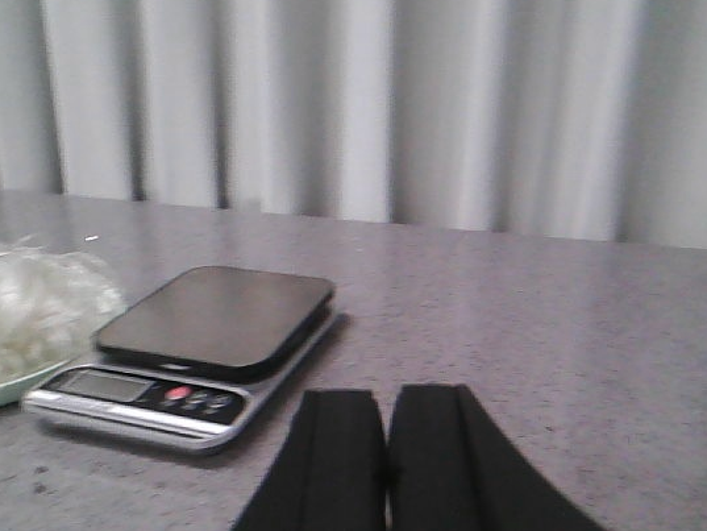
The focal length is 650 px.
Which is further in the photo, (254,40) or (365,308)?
(254,40)

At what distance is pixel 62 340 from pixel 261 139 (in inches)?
16.14

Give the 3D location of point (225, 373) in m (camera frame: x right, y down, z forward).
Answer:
(-0.082, 0.069, 0.419)

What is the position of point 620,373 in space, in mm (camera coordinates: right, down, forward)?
(190, 77, 459)

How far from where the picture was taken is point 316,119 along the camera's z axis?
2.636 ft

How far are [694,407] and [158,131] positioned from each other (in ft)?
2.248

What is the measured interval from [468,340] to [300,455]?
43.1cm

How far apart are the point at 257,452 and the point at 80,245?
446 millimetres

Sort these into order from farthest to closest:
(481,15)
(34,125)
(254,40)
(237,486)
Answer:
(34,125) > (254,40) > (481,15) > (237,486)

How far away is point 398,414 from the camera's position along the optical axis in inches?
4.07

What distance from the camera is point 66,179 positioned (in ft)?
3.073

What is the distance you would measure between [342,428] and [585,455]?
325 mm

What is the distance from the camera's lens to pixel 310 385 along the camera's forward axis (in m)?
0.454

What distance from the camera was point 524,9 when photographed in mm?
671

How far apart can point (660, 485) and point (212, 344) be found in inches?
11.24

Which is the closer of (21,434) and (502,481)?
(502,481)

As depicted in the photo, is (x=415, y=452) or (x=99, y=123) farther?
(x=99, y=123)

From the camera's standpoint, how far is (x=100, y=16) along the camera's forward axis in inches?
32.47

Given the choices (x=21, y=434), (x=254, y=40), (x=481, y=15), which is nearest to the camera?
(x=21, y=434)

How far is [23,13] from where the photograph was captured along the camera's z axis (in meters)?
0.885

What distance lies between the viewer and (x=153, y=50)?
31.39 inches

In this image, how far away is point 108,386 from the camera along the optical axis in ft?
1.392

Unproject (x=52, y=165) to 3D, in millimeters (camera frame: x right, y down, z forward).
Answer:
(-442, -147, 970)
